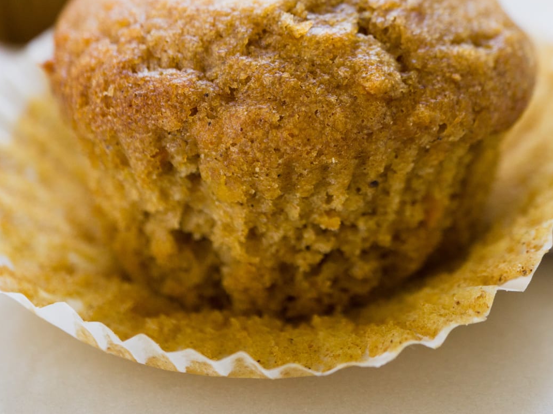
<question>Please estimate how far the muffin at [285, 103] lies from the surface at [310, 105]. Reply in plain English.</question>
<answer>roughly 0.4 cm</answer>
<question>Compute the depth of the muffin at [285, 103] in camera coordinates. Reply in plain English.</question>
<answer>Close to 16.6 cm.</answer>
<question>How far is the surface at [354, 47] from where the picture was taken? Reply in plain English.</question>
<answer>I'd say 17.1 cm.</answer>
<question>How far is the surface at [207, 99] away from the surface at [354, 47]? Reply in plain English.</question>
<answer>Best guess: 2.3 cm.</answer>
